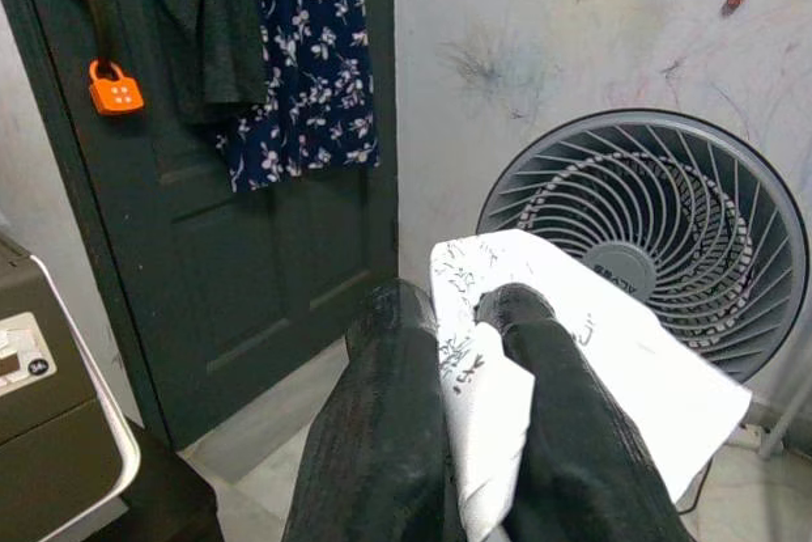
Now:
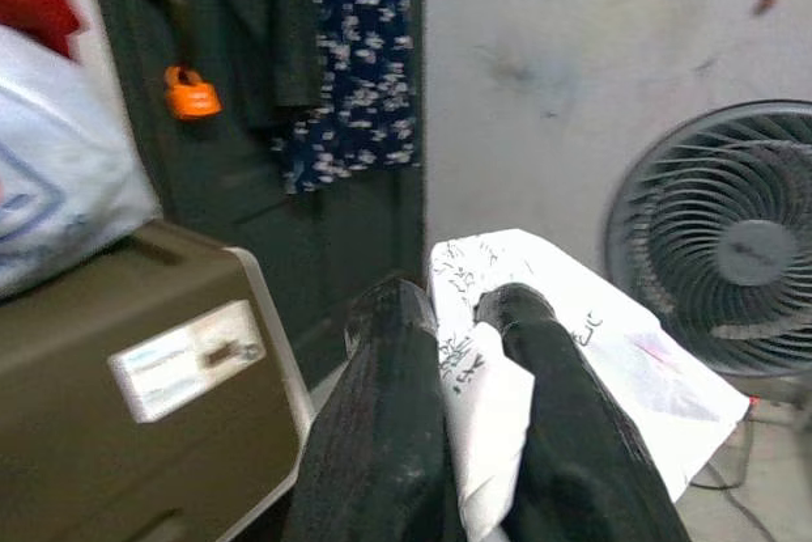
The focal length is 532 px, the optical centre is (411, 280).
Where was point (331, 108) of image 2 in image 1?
[275, 105]
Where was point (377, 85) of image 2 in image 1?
[331, 82]
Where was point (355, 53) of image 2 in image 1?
[307, 48]
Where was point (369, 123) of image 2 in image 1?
[323, 121]
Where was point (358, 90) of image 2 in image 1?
[313, 87]
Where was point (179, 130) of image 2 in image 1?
[102, 125]
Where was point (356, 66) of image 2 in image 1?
[308, 62]
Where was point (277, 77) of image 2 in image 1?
[205, 73]
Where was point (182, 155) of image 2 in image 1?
[107, 150]
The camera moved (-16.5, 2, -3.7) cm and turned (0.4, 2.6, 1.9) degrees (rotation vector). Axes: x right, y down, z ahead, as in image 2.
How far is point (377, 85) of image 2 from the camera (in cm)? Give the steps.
Same point in image 1: (331, 82)
Lens distortion: small
With the camera's turn undone = (331, 82) rotated by (-0.4, -2.6, -1.9) degrees = (300, 88)
Parallax in x = 300 - 377 = -77 px
Pixels from centre = 300 - 411 = -111 px
Depth = (focal length × move right - pixels from centre × move ahead) / parallax = (532 × (-16.5) - (-111) × (-3.7)) / (-77) = (-8778 - 410.7) / (-77) = -9188.7 / (-77) = 119.3 cm
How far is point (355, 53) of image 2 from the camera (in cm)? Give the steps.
Same point in image 1: (307, 48)
Lens distortion: small
With the camera's turn undone = (307, 48) rotated by (-0.4, -2.6, -1.9) degrees = (274, 54)
Parallax in x = 274 - 355 = -81 px
Pixels from centre = 274 - 411 = -137 px
Depth = (focal length × move right - pixels from centre × move ahead) / parallax = (532 × (-16.5) - (-137) × (-3.7)) / (-81) = (-8778 - 506.9) / (-81) = -9284.9 / (-81) = 114.6 cm
